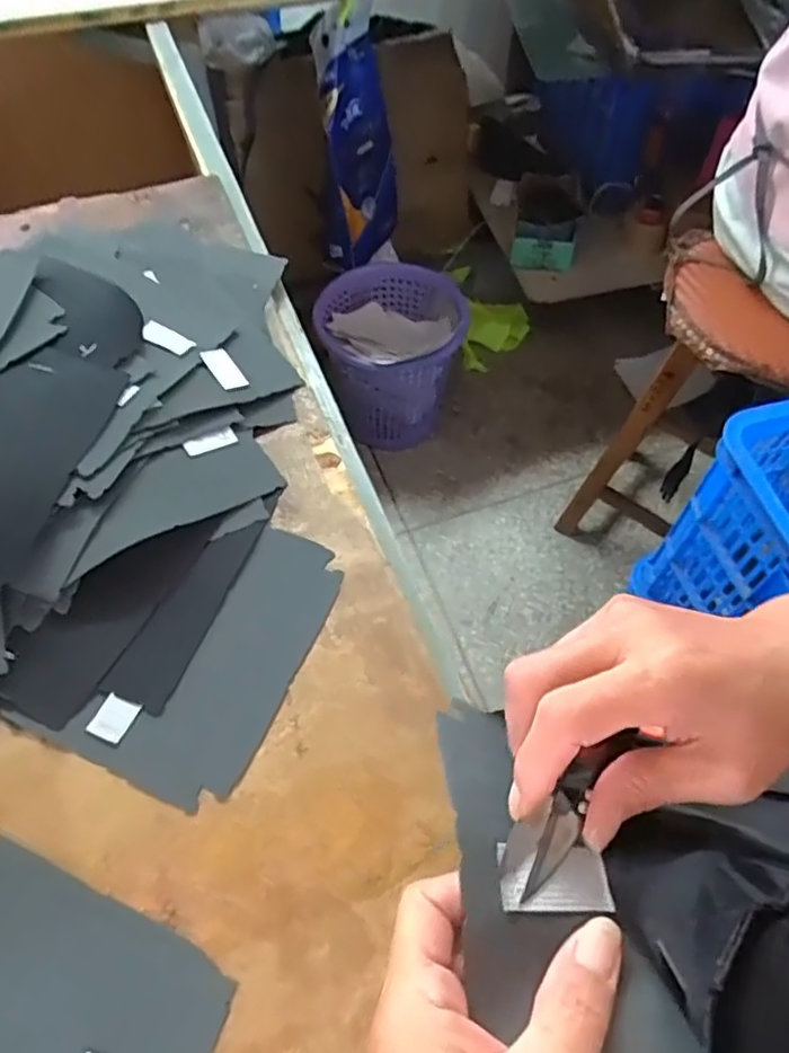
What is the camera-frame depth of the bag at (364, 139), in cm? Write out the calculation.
Edges: (354, 43), (364, 265)
True span across the view ≈ 43.8 cm
Apparent span = √((364 − 354)² + (265 − 43)²) = 222 px
Focal length ≈ 680 px
Depth = focal length × true span / apparent span = 680 × 43.8 / 222 = 134.2 cm
